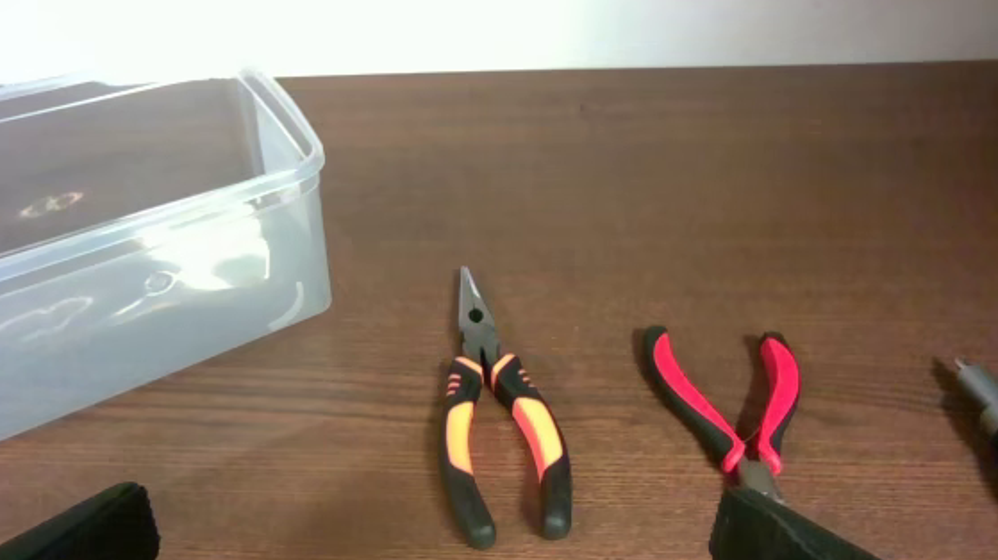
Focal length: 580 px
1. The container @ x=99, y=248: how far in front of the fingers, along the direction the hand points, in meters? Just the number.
0.147
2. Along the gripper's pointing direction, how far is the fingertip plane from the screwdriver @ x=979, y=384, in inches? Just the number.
6.2
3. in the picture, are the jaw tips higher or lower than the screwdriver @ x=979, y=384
lower
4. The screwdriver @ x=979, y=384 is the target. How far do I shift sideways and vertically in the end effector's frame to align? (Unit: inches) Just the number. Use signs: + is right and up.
+10.0, -2.9
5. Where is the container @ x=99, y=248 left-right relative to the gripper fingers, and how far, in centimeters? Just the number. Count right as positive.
-13.5
